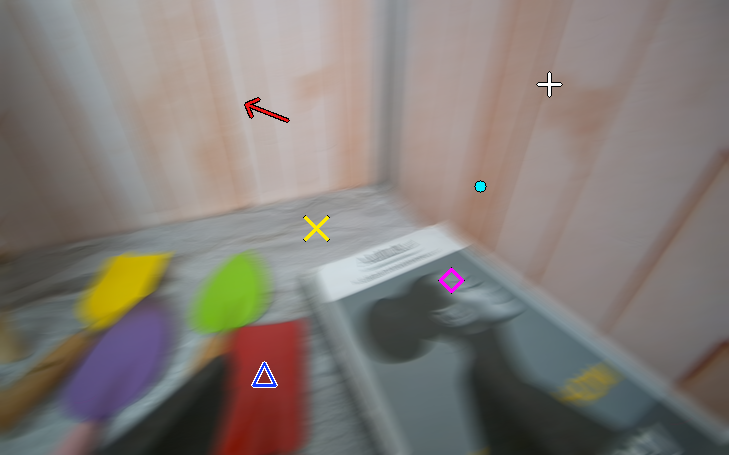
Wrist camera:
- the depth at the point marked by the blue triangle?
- In this image, the depth of the point marked by the blue triangle is roughly 8 inches.
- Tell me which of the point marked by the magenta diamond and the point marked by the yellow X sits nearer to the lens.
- Comparing how far the point marked by the magenta diamond and the point marked by the yellow X are from the camera, the nearer is the point marked by the magenta diamond.
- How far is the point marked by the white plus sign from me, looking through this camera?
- Measured from the camera, the point marked by the white plus sign is 10 inches away.
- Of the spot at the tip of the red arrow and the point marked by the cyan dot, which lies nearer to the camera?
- From the camera's viewpoint, the closer of the spot at the tip of the red arrow and the point marked by the cyan dot is the point marked by the cyan dot.
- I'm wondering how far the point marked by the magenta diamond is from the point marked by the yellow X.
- The distance separating the point marked by the yellow X and the point marked by the magenta diamond is roughly 9 inches.
